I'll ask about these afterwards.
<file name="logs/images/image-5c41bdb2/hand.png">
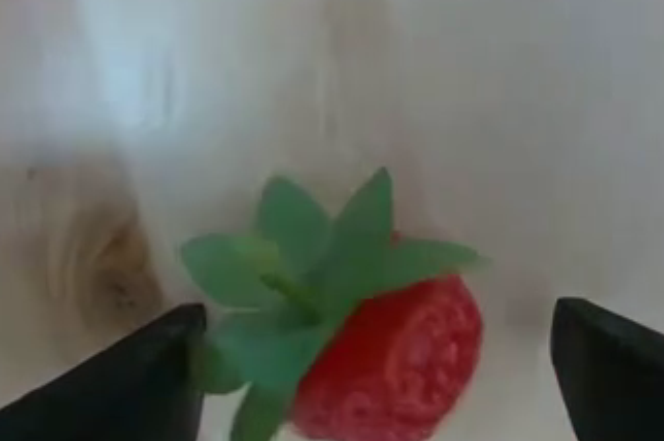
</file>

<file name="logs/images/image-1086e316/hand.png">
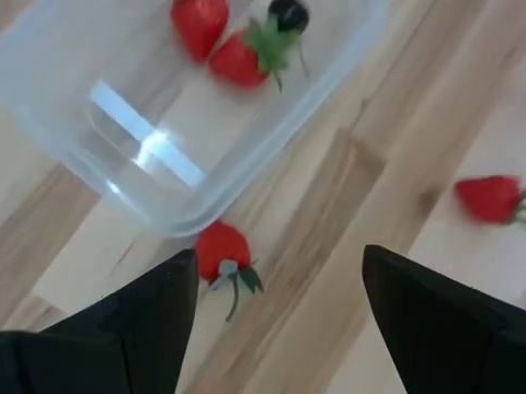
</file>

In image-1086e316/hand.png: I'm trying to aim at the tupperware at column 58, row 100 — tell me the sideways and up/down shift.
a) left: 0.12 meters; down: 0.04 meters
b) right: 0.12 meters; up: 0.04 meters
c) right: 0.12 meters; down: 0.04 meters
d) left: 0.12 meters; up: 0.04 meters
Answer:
d)
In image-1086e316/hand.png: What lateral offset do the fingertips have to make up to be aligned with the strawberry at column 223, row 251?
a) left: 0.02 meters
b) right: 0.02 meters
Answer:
a)
